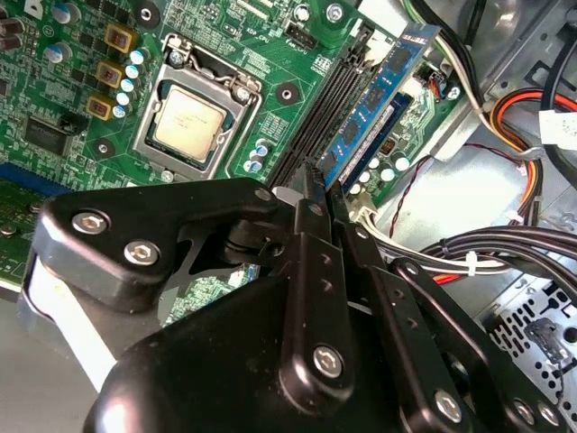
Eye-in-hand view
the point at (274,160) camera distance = 201 mm
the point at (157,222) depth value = 84 mm
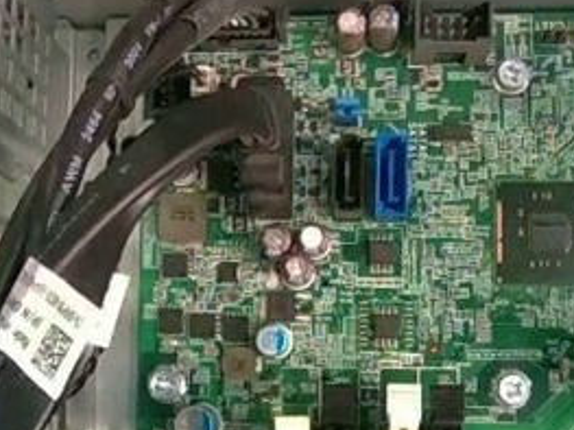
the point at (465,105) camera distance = 194 mm
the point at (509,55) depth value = 196 mm
